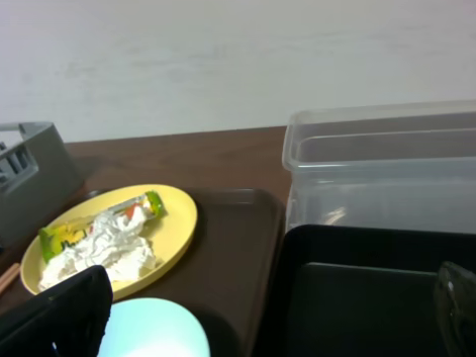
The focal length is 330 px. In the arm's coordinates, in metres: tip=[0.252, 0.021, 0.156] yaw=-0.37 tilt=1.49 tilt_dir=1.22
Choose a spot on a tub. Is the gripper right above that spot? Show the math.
Tub: at (431, 166)
Spot straight below the gripper: below the picture
Gap right in the picture ≈ 0.164 m
Gap up in the picture ≈ 0.255 m
Picture right, in the arm's axes = (cos(yaw), sin(yaw)) = (cos(-0.37), sin(-0.37)) = (0.932, -0.362)
Picture up, in the arm's axes = (-sin(yaw), cos(yaw)) = (0.362, 0.932)
Move = gap right × picture right + gap up × picture up = 0.164 × (0.932, -0.362) + 0.255 × (0.362, 0.932) = (0.245, 0.178) m
Goal = tip + move = (0.252, 0.021) + (0.245, 0.178) = (0.497, 0.199) m
Distance to move = √(0.245² + 0.178²) = 0.303 m
Lined up (within 0.02 m)? 0.303 ≥ 0.02, so no
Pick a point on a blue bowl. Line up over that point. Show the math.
Blue bowl: at (153, 332)
Spot straight below the gripper: below the picture
Gap right in the picture ≈ -0.108 m
Gap up in the picture ≈ 0.091 m
Picture right, in the arm's axes = (cos(yaw), sin(yaw)) = (cos(-0.37), sin(-0.37)) = (0.932, -0.362)
Picture up, in the arm's axes = (-sin(yaw), cos(yaw)) = (0.362, 0.932)
Move = gap right × picture right + gap up × picture up = -0.108 × (0.932, -0.362) + 0.091 × (0.362, 0.932) = (-0.068, 0.124) m
Goal = tip + move = (0.252, 0.021) + (-0.068, 0.124) = (0.184, 0.145) m
Distance to move = √((-0.068)² + 0.124²) = 0.141 m
Lined up to begin with (within 0.02 m)? 0.141 ≥ 0.02, so no
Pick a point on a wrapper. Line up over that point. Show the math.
Wrapper: at (69, 235)
Spot straight below the gripper: below the picture
Gap right in the picture ≈ -0.243 m
Gap up in the picture ≈ 0.216 m
Picture right, in the arm's axes = (cos(yaw), sin(yaw)) = (cos(-0.37), sin(-0.37)) = (0.932, -0.362)
Picture up, in the arm's axes = (-sin(yaw), cos(yaw)) = (0.362, 0.932)
Move = gap right × picture right + gap up × picture up = -0.243 × (0.932, -0.362) + 0.216 × (0.362, 0.932) = (-0.148, 0.289) m
Goal = tip + move = (0.252, 0.021) + (-0.148, 0.289) = (0.104, 0.310) m
Distance to move = √((-0.148)² + 0.289²) = 0.325 m
Lined up to begin with (within 0.02 m)? 0.325 ≥ 0.02, so no
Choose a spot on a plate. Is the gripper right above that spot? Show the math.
Plate: at (173, 231)
Spot straight below the gripper: below the picture
Gap right in the picture ≈ -0.132 m
Gap up in the picture ≈ 0.230 m
Picture right, in the arm's axes = (cos(yaw), sin(yaw)) = (cos(-0.37), sin(-0.37)) = (0.932, -0.362)
Picture up, in the arm's axes = (-sin(yaw), cos(yaw)) = (0.362, 0.932)
Move = gap right × picture right + gap up × picture up = -0.132 × (0.932, -0.362) + 0.230 × (0.362, 0.932) = (-0.040, 0.262) m
Goal = tip + move = (0.252, 0.021) + (-0.040, 0.262) = (0.212, 0.283) m
Distance to move = √((-0.040)² + 0.262²) = 0.265 m
Lined up (within 0.02 m)? 0.265 ≥ 0.02, so no
